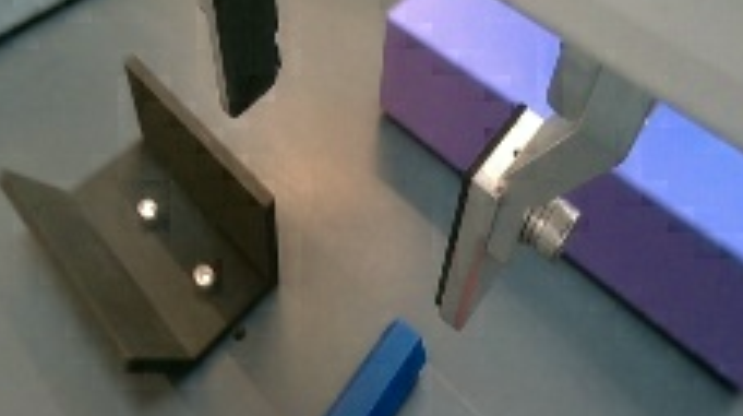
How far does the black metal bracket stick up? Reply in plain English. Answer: The black metal bracket stands 48 millimeters high.
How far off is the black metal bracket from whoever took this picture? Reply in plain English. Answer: The black metal bracket lies at roughly 278 millimeters from the camera.
